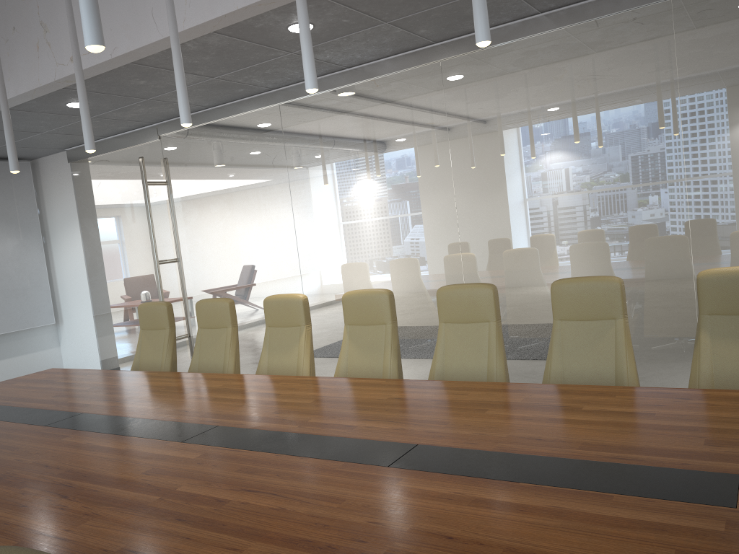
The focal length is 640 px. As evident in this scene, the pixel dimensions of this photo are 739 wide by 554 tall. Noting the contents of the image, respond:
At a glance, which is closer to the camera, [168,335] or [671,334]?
[671,334]

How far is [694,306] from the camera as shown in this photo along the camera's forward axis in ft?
17.0

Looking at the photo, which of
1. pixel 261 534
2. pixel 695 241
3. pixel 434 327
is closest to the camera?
pixel 261 534

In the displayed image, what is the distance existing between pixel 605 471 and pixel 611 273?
3.50 m

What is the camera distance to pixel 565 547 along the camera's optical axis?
180 centimetres

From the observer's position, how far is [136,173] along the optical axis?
28.1 ft

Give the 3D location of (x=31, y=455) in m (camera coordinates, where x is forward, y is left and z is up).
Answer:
(3.31, 1.75, -0.92)

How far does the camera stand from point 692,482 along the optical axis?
2.11m

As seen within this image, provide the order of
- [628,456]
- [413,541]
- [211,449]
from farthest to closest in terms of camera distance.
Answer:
1. [211,449]
2. [628,456]
3. [413,541]

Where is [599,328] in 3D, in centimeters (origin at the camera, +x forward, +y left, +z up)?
(383, -138, -31)

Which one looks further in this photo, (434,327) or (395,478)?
(434,327)

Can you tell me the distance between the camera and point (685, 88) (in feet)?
16.4

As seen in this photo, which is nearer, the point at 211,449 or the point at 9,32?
the point at 211,449

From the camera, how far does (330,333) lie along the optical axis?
717cm

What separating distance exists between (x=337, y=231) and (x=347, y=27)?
230 cm

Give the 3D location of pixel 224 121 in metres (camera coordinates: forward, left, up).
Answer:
(7.61, 1.73, 1.85)

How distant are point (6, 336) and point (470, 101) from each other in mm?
7571

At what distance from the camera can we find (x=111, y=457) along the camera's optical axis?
10.2 feet

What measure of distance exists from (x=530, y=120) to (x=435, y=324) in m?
2.15

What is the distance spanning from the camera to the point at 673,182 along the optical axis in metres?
5.13

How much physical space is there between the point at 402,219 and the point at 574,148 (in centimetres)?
182

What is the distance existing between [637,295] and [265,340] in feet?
10.3

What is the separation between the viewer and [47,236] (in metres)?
9.89
